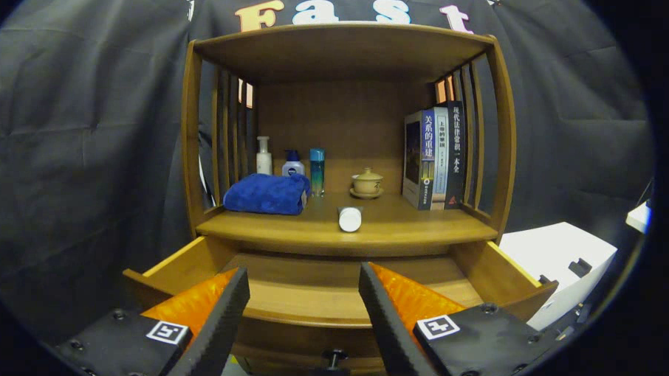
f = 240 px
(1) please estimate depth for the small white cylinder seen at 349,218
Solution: 41.2 cm
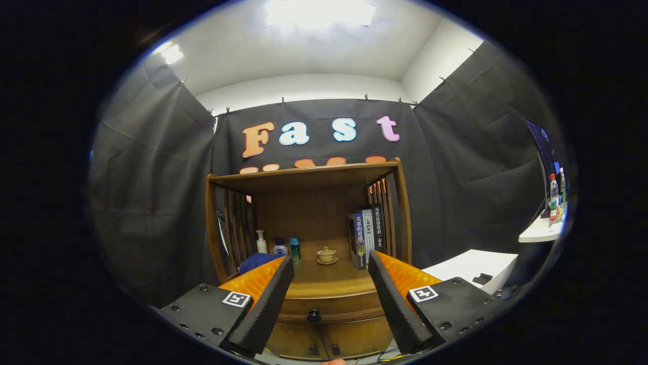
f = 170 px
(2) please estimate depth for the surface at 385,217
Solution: 61.4 cm
